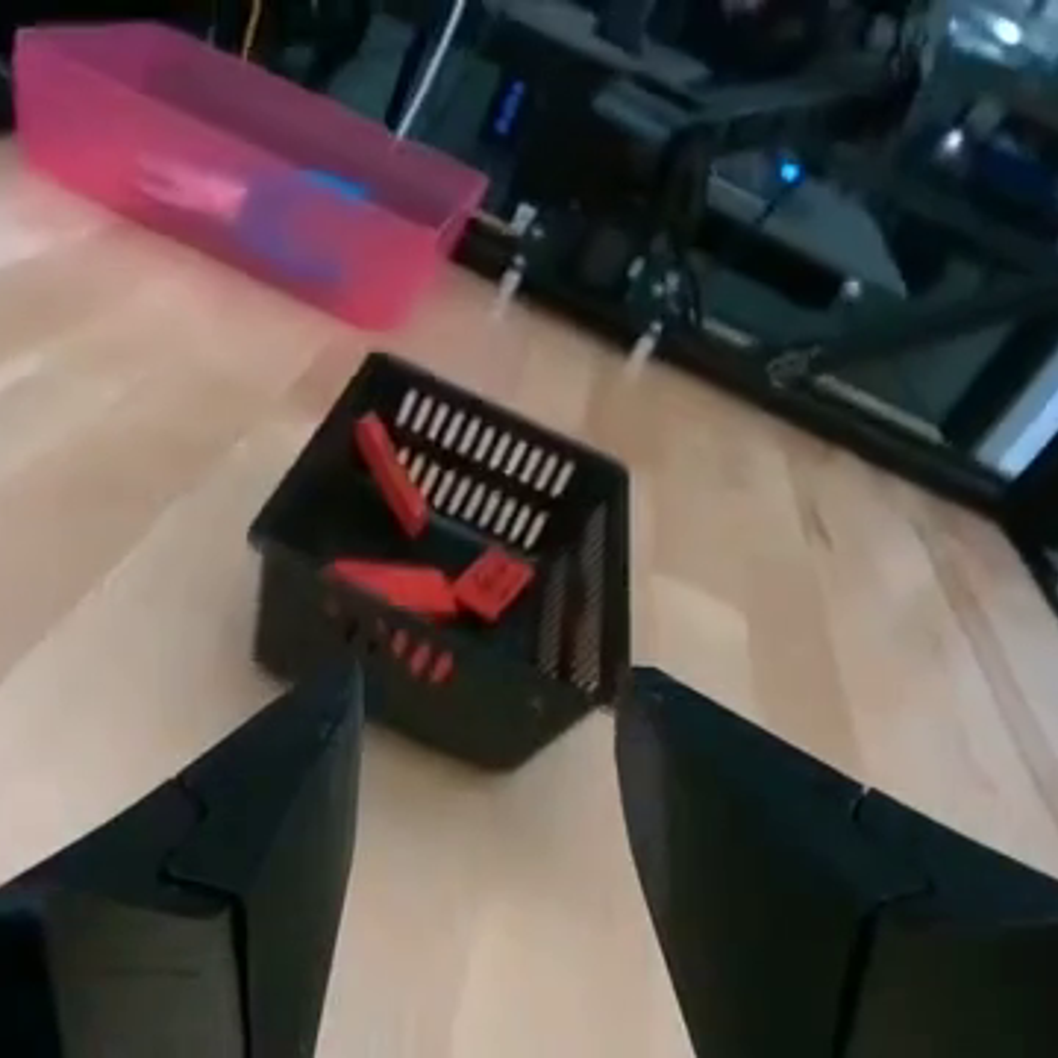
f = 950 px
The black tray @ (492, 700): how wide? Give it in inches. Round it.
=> 4 inches
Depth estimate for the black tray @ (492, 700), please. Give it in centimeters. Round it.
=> 27 centimeters
